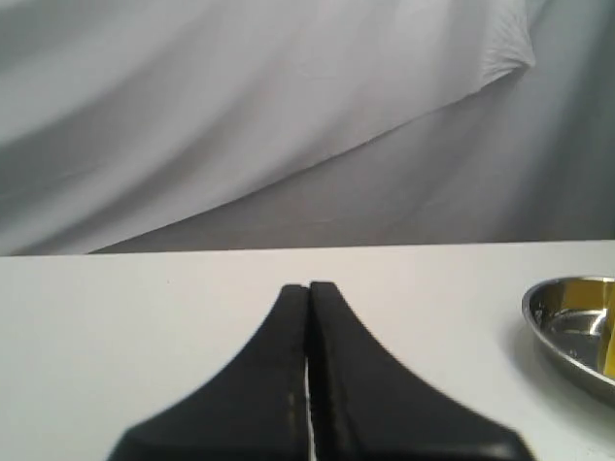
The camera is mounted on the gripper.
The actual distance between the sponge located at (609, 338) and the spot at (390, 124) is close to 84.9 cm.
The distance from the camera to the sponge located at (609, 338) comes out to 50.7 cm.
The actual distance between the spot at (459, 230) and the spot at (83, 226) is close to 102.0 cm.
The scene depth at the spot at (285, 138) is 121.2 cm.
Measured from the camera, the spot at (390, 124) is 125.5 cm away.
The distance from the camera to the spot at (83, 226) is 117.9 cm.
